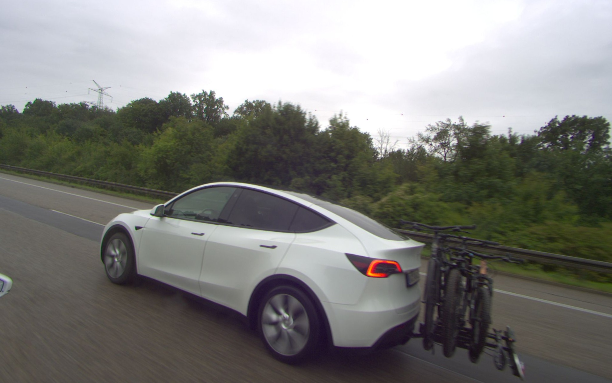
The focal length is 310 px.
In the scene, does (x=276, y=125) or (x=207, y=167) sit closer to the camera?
(x=276, y=125)

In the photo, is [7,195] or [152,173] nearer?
[7,195]

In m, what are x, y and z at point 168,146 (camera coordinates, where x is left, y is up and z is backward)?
(11.39, 4.21, -25.70)

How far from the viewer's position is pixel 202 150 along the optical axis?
26.6 m

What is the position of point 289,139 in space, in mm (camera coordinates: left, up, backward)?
(1136, 3627, -19665)

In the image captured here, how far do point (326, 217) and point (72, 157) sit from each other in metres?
41.3

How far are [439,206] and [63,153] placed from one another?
137 ft

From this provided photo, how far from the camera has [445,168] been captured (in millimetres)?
20335

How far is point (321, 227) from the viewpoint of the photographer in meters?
3.06

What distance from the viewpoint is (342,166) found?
819 inches

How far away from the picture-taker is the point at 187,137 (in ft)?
86.8

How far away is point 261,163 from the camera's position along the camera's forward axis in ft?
71.2

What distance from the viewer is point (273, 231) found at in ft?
10.5

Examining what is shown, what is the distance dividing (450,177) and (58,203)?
1946cm

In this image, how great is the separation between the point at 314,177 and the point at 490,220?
32.6 feet

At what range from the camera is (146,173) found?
2898 cm

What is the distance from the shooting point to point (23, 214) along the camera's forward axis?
9213 millimetres

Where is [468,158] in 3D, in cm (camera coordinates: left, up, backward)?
(-1003, 249, -1958)

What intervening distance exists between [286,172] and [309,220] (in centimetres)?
1865

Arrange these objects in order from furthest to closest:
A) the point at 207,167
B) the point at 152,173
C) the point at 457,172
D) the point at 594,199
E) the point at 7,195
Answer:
the point at 594,199
the point at 152,173
the point at 207,167
the point at 457,172
the point at 7,195

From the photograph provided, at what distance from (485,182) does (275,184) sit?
40.0 feet

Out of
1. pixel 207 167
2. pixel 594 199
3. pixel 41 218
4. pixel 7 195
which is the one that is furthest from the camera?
pixel 594 199

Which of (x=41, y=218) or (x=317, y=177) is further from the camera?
(x=317, y=177)
